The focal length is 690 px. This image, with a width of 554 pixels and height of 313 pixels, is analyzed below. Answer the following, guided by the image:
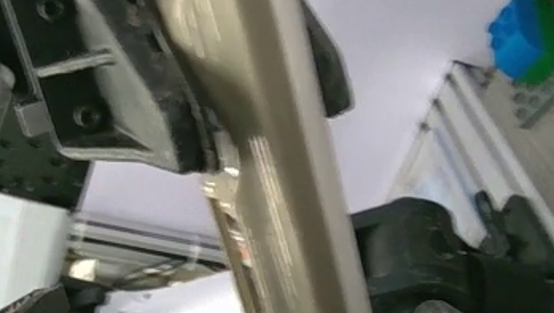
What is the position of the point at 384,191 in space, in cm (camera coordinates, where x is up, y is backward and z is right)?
(-4.2, -79.6, 12.2)

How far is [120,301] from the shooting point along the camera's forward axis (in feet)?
1.606

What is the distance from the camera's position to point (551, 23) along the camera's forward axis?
1.735 feet

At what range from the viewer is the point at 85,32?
0.601 ft

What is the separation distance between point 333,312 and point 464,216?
491 millimetres

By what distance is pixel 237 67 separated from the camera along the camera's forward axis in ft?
0.422

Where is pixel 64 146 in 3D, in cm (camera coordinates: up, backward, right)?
(0.2, -18.6, -5.8)

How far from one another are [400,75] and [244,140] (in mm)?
599

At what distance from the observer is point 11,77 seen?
0.949 ft

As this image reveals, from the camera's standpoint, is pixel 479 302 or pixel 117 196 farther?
pixel 117 196

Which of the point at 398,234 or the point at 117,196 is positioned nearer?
the point at 398,234

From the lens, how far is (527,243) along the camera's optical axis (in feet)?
1.653

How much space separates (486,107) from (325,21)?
17.2cm

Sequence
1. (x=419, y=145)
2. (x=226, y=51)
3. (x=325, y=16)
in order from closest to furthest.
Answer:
(x=226, y=51), (x=325, y=16), (x=419, y=145)

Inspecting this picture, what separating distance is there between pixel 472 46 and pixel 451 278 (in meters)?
0.364

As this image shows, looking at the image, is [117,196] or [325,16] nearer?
[325,16]

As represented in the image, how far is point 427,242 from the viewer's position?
0.416 m

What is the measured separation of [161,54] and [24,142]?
196 mm

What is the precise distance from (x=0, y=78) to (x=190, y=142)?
0.666 ft

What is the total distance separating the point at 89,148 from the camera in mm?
176

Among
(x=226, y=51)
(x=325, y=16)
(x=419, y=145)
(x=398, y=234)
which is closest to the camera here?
(x=226, y=51)

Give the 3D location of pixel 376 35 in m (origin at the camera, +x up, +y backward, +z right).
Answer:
(0.116, -0.690, 0.096)

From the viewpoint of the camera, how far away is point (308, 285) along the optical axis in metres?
0.142
